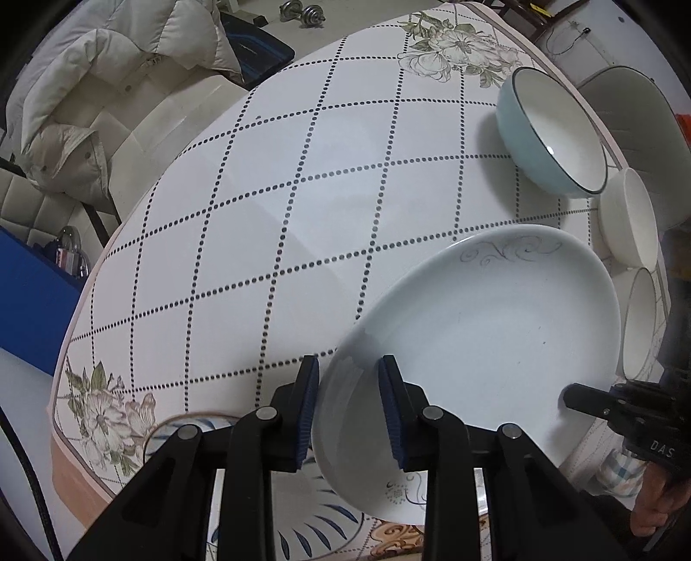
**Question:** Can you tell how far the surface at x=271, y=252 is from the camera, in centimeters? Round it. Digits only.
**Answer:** 15

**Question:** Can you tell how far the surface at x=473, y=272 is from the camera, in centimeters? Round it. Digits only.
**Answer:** 12

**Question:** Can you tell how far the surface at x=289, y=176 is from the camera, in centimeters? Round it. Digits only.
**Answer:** 15

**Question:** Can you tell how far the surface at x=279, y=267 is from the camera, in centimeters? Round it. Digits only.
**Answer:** 15

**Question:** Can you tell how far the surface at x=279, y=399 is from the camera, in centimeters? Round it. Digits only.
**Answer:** 9

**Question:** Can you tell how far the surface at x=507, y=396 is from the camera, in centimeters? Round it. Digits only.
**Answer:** 13

